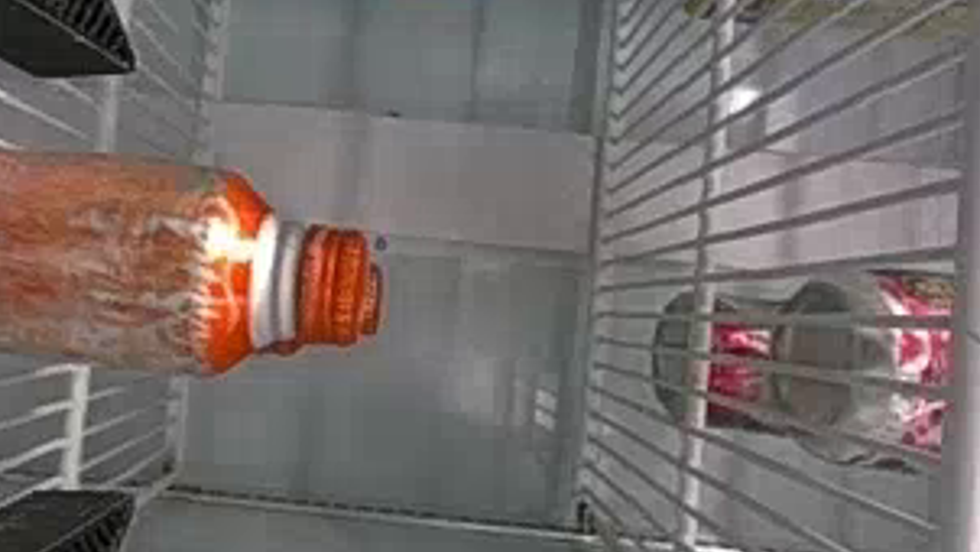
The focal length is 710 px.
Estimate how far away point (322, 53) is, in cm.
51.8
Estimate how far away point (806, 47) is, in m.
0.497
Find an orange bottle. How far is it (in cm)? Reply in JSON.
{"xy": [108, 258], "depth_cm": 19.9}
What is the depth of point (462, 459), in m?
0.503
